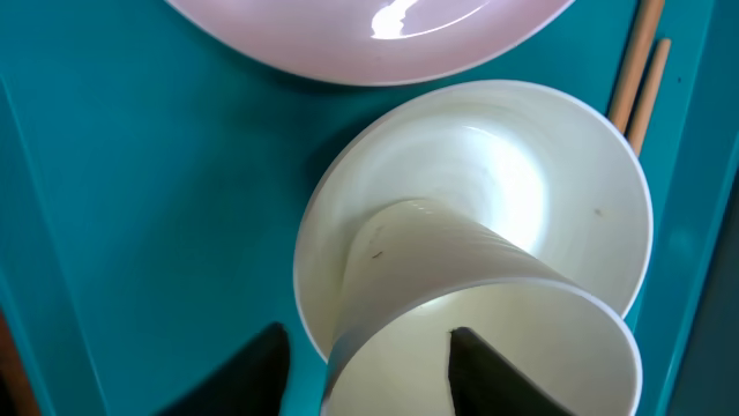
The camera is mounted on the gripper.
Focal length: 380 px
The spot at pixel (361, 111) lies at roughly 14.9 cm from the camera.
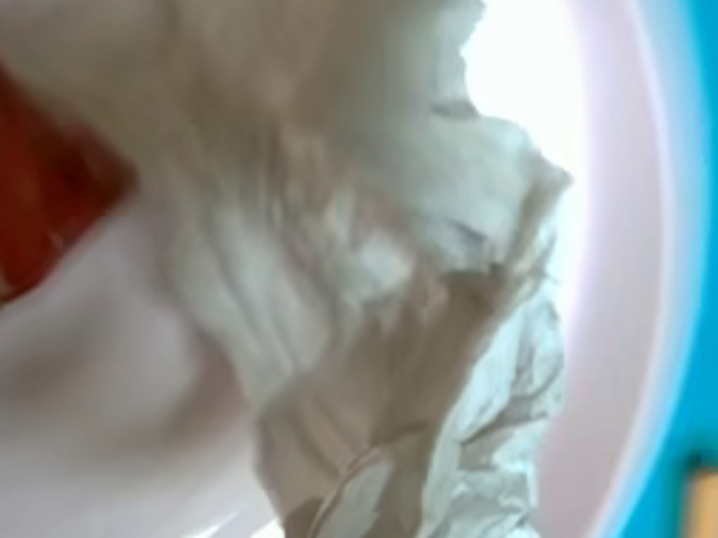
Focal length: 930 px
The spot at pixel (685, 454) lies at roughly 15.6 cm from the camera.
